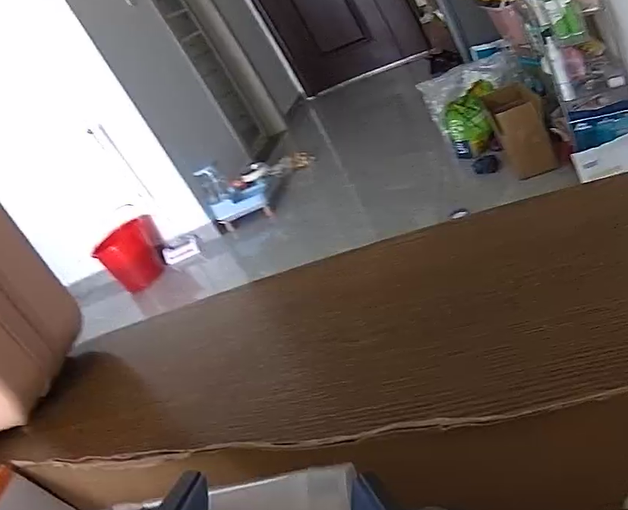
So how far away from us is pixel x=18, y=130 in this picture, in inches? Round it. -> ~105 in
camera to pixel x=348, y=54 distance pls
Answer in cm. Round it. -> ~437 cm
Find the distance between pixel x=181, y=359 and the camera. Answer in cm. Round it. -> ~43 cm
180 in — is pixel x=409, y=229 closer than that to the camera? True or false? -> true
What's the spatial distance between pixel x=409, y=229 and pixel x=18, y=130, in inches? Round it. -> ~81 in
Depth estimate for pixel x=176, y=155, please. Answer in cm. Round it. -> ~278 cm
